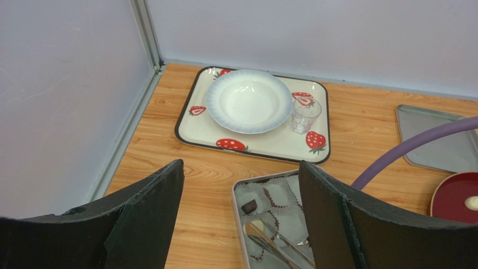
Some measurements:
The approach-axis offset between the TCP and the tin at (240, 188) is 6 inches.
